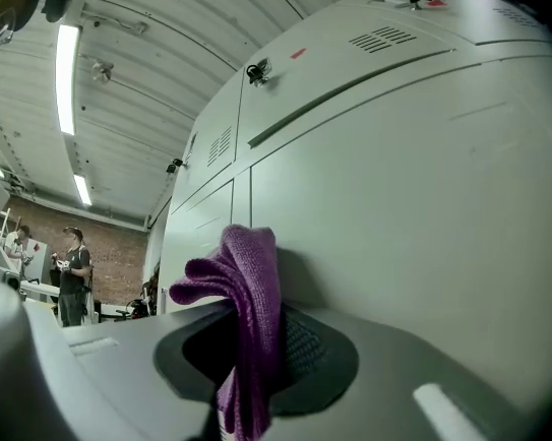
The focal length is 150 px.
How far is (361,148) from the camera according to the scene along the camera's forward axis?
0.10 metres

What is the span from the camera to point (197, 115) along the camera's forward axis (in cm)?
142.1

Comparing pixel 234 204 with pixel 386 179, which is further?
pixel 234 204

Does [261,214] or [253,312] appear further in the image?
[261,214]

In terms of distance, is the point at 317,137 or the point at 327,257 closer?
the point at 327,257

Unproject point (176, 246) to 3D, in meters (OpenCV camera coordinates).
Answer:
(-0.197, 0.051, 0.266)

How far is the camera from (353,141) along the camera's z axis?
0.10 metres

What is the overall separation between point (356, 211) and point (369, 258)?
3.0 cm

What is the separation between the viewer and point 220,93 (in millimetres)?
409

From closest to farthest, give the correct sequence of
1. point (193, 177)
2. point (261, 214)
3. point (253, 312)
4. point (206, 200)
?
point (253, 312), point (261, 214), point (206, 200), point (193, 177)

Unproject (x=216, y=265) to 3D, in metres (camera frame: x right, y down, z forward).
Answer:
(-0.038, 0.029, 0.092)

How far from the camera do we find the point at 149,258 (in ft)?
9.57

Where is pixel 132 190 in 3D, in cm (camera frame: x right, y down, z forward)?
(-288.3, -63.4, 233.9)

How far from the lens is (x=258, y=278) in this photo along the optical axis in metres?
0.09

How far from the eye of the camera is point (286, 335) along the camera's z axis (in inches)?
3.06

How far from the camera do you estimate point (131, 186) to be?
2.23 meters

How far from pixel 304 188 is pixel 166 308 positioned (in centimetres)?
33.4

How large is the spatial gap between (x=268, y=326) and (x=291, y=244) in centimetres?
6.0

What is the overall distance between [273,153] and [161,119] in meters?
2.07

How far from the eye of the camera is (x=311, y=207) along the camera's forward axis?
0.11 metres

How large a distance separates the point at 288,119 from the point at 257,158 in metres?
0.06

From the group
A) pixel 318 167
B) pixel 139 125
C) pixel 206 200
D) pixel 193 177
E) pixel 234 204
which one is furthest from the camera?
pixel 139 125

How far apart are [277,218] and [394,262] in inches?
3.56
